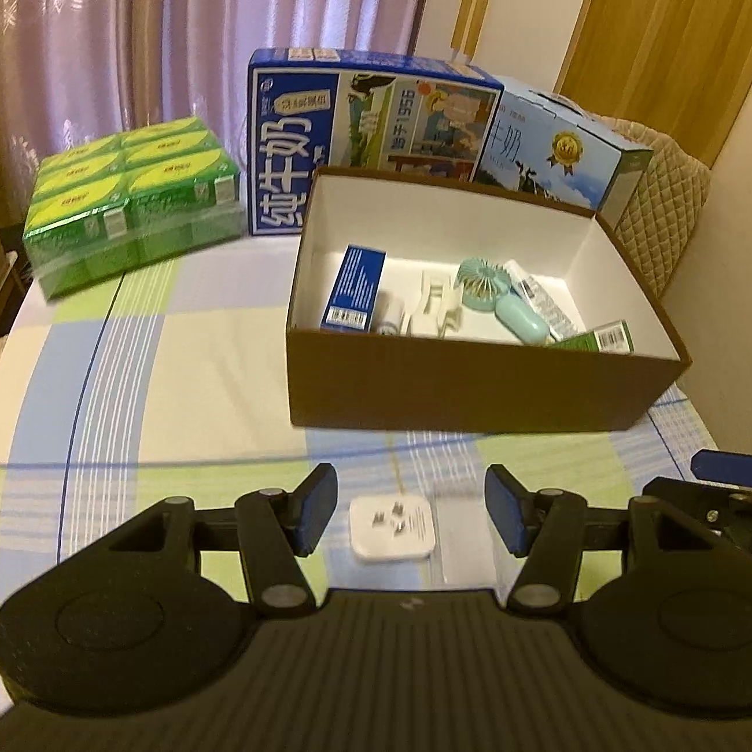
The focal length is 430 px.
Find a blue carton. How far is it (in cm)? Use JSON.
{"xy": [353, 290], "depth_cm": 37.2}
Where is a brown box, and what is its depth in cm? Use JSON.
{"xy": [469, 394], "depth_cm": 33.1}
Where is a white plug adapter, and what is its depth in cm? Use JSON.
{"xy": [392, 530], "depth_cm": 28.5}
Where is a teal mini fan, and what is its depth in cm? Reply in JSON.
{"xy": [492, 290], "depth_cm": 47.0}
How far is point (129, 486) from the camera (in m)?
0.280
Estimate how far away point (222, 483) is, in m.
0.306
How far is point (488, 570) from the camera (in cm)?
30.2
